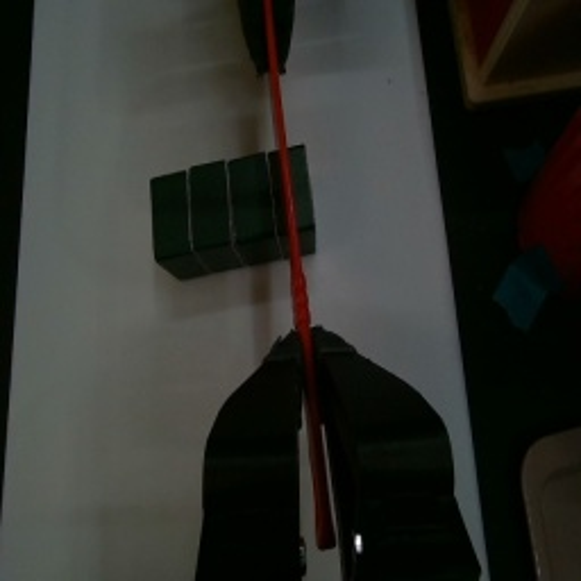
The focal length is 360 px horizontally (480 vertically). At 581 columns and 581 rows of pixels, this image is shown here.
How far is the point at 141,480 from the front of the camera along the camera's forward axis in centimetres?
20.3

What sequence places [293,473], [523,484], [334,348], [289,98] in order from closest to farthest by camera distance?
[293,473], [334,348], [523,484], [289,98]

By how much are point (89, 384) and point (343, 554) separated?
178 millimetres

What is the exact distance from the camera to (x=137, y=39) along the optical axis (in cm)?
24.9

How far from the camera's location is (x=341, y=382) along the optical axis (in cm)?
9.1

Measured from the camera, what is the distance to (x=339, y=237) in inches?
8.56

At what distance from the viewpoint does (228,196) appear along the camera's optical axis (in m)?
0.180

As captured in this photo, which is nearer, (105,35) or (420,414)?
(420,414)

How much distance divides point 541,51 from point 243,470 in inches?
8.89

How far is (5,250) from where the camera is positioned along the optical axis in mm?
230

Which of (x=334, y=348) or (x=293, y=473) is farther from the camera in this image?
(x=334, y=348)

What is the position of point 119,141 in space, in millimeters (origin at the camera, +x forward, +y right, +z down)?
(237, -117, -75)

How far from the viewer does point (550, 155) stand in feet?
0.594

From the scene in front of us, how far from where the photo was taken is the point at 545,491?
0.621 ft

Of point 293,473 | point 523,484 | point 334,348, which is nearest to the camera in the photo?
point 293,473

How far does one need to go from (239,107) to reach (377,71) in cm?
9.3

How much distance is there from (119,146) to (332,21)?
0.158 meters

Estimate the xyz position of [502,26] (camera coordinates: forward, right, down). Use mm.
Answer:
(181, 108, -102)

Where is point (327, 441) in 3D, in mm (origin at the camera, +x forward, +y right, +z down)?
(112, 11, 36)

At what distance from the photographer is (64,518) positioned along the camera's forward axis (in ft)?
0.663

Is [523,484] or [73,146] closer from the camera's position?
[523,484]

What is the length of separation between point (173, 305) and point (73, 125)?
0.122 m

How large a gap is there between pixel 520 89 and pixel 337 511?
0.699ft
